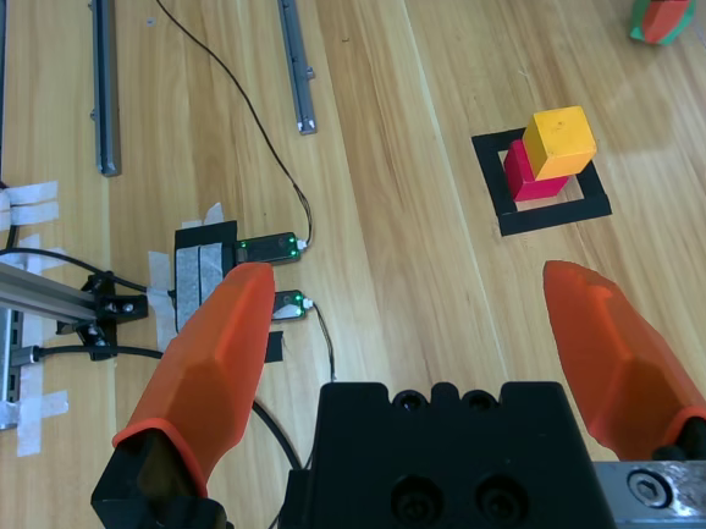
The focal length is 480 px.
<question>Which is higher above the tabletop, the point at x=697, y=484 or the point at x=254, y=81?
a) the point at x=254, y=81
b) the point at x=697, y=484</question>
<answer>b)</answer>
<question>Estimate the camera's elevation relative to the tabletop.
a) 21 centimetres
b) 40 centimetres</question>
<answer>b)</answer>
